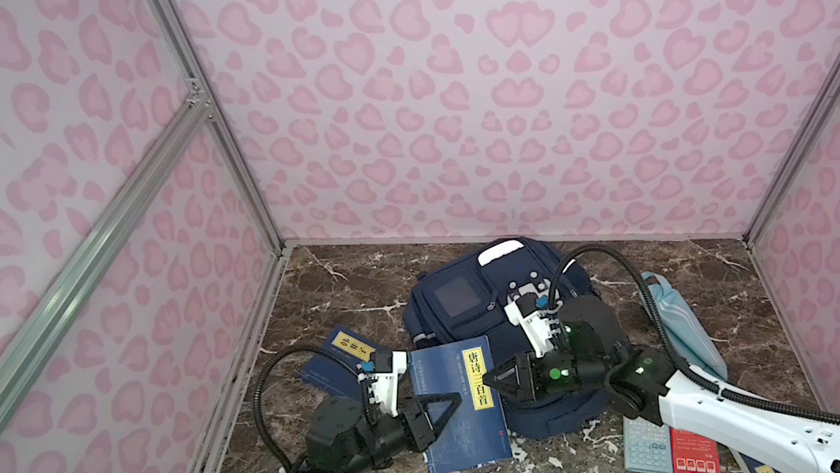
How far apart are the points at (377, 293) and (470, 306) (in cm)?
23.1
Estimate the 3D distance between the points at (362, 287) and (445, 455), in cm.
52.7
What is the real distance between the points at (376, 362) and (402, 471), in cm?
28.1
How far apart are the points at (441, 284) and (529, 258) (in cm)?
20.3
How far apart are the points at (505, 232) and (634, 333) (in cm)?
41.0
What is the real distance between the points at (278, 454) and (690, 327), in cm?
77.0
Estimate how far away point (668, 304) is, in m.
1.066
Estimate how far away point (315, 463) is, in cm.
61.4
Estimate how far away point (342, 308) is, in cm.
111.0
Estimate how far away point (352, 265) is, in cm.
119.2
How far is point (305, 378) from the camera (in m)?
0.991
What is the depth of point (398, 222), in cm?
123.6
